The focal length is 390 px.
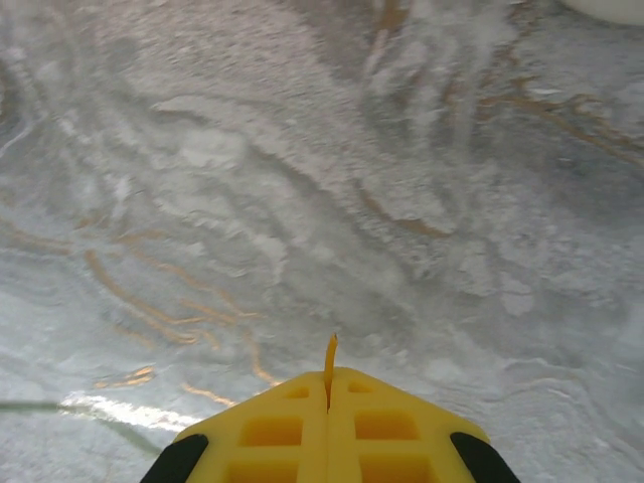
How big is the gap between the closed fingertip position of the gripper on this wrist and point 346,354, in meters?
0.053

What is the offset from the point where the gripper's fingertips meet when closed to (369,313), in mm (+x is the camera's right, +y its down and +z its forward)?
(16, -9, 51)

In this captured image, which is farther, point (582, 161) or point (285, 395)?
point (582, 161)

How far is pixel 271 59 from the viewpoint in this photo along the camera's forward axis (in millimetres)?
145

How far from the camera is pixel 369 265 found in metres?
0.145

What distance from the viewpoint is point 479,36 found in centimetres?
14.4

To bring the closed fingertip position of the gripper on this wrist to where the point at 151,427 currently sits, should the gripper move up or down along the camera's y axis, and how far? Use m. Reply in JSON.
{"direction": "down", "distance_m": 0.034}

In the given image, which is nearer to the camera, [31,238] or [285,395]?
[285,395]

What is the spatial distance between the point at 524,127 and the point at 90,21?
0.548 feet

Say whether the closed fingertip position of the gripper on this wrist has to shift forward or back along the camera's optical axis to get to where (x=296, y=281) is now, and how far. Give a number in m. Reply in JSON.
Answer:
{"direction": "forward", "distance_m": 0.052}

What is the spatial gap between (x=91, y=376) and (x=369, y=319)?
0.351 ft

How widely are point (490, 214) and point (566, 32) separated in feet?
0.238

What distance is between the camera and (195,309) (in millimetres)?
146

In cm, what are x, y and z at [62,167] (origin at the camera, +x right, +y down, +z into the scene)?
(-9.8, -2.8, 14.7)

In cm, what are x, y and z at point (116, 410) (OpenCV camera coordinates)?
(-7.8, 6.3, 14.7)

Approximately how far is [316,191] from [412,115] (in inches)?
1.77

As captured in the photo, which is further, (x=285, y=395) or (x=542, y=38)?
(x=542, y=38)

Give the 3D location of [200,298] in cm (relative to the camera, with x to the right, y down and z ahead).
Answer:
(-4.6, 2.1, 14.6)

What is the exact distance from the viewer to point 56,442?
147mm

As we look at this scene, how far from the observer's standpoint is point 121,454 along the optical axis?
14.7cm

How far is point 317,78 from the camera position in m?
0.145

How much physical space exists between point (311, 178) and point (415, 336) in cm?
7.0

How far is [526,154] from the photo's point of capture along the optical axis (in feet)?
0.471

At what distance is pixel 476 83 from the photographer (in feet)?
0.472

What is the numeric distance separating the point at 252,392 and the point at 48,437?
7.9 centimetres
